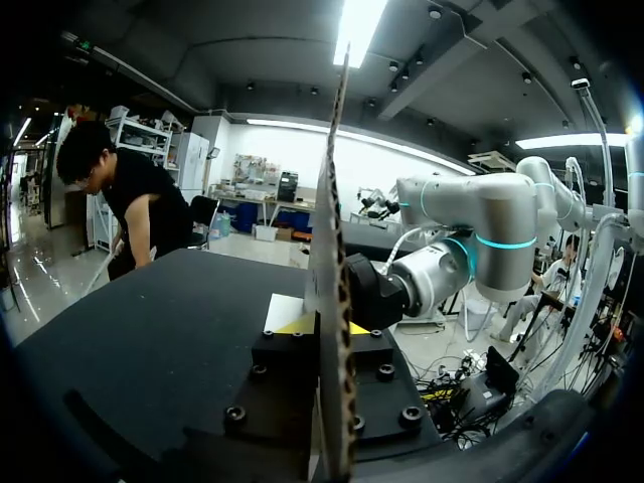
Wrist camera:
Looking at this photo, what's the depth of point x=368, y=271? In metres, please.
~0.25 metres
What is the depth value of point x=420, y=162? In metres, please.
~4.79 metres
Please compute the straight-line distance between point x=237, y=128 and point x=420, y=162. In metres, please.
~4.63 metres
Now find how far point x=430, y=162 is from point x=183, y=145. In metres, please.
~5.68 metres
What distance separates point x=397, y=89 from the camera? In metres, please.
~2.81 metres
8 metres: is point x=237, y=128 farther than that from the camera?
no
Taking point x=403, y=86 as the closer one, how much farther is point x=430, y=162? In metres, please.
~2.22 metres
